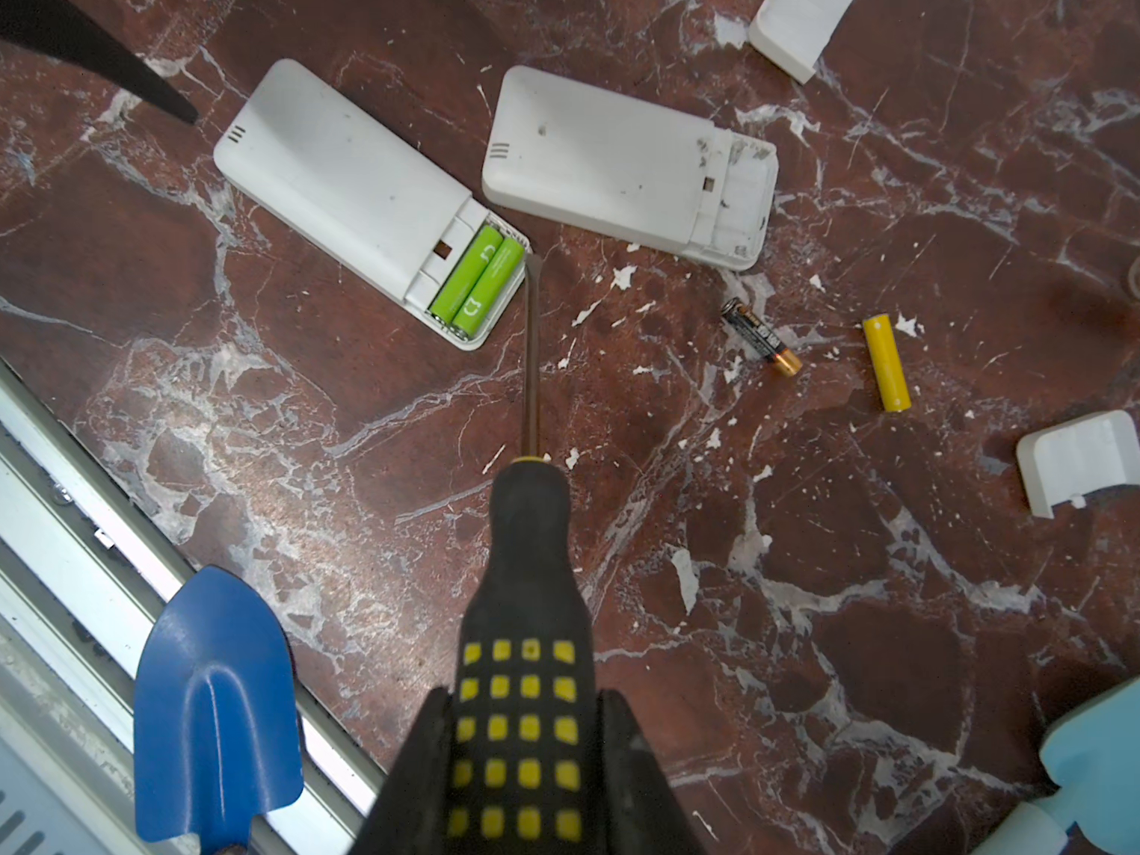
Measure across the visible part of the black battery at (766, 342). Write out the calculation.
Physical size ≈ 4.5 cm
Edge pixels: (724, 303), (797, 371)
Size in pixels = √((797 − 724)² + (371 − 303)²) = 100 px
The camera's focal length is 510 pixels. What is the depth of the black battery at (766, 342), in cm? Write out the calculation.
Distance from the camera = focal length × physical size ÷ size in pixels = 510 × 4.5 ÷ 100 = 22.9 cm
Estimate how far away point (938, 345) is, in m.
0.248
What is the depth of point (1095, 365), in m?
0.255
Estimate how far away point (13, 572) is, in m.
0.210
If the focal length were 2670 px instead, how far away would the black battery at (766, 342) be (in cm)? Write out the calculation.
Distance from the camera = focal length × physical size ÷ size in pixels = 2670 × 4.5 ÷ 100 = 120.2 cm
